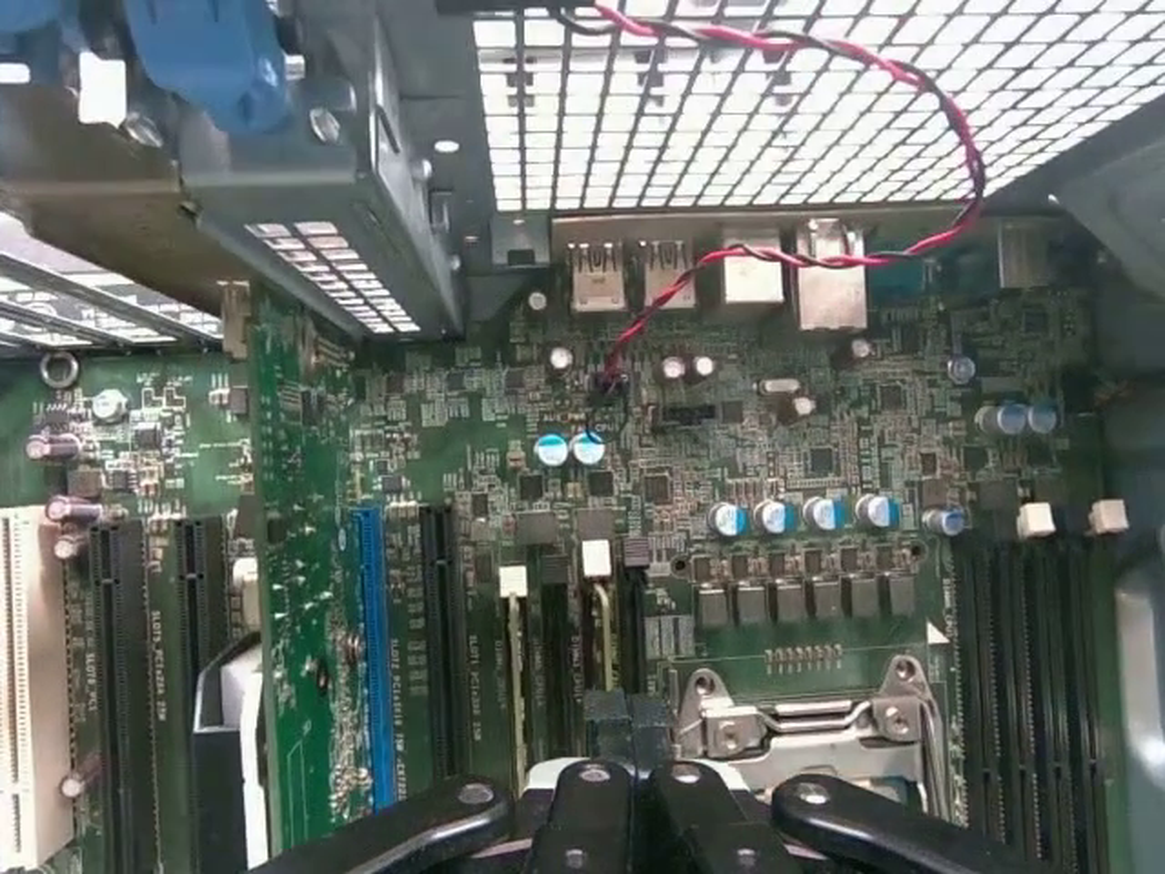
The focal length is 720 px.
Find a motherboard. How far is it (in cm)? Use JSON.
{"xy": [803, 547], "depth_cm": 19.6}
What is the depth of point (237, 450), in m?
0.188
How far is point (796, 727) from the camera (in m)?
0.190
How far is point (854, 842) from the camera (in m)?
0.098
